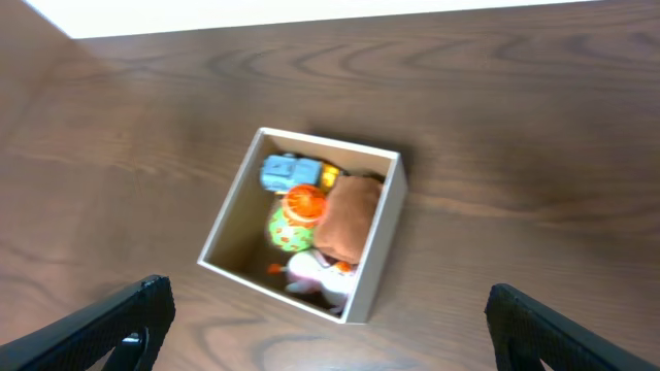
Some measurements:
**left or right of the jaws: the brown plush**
Right.

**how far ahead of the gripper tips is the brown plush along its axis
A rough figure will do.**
Around 25 centimetres.

